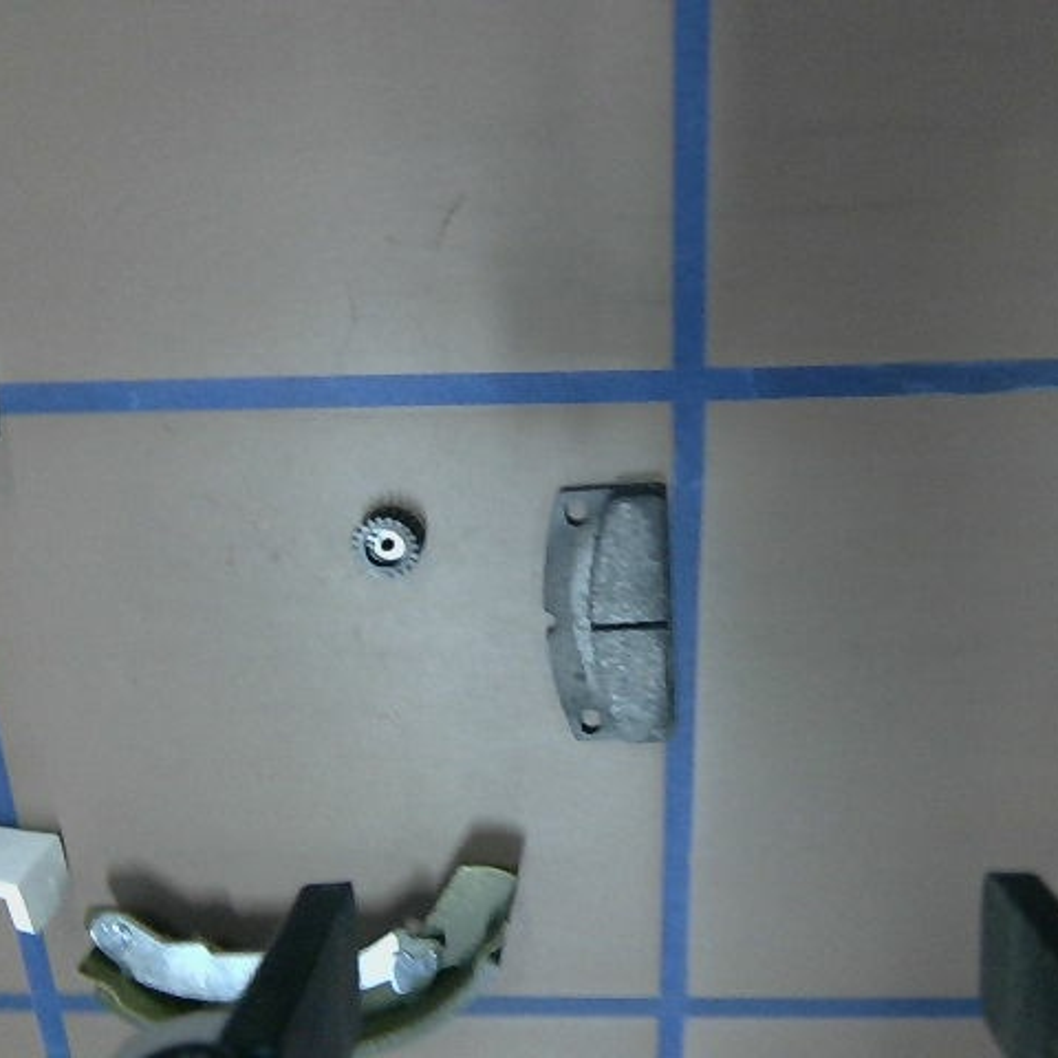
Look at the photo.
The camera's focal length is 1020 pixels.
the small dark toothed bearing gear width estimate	2.2 centimeters
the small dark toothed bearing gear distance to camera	32.7 centimeters
